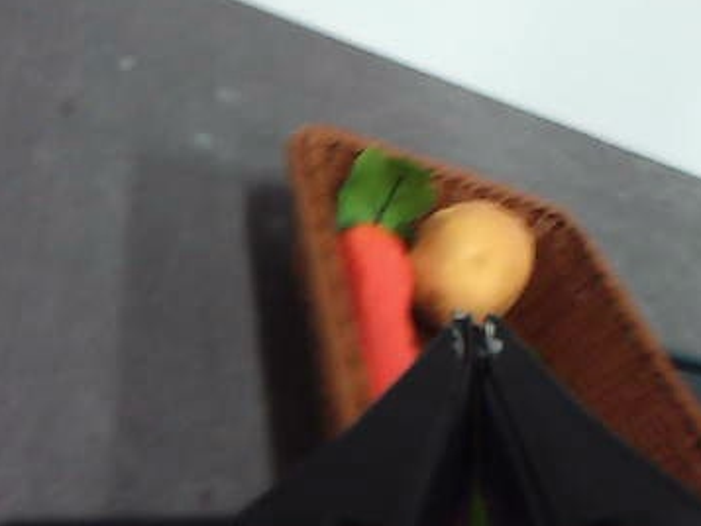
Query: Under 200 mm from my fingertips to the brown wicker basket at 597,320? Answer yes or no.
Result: No
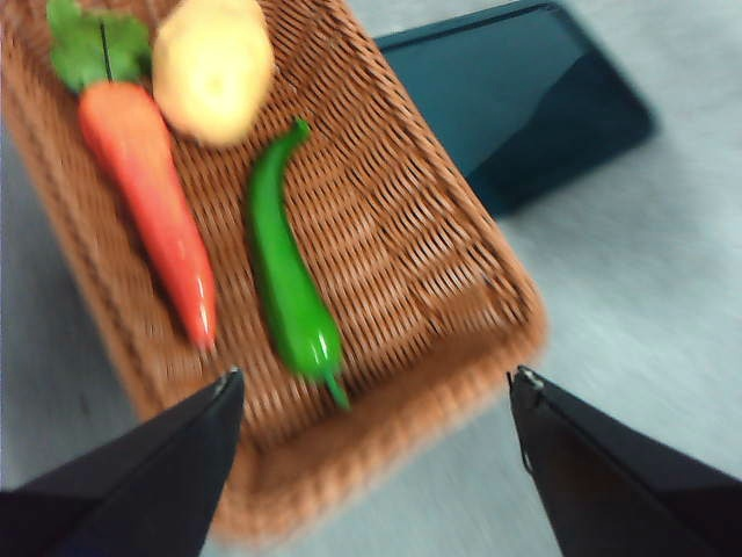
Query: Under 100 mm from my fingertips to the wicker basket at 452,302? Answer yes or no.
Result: No
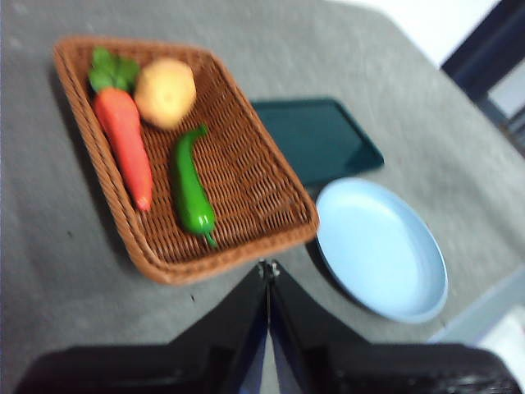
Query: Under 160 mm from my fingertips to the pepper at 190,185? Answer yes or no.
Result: No
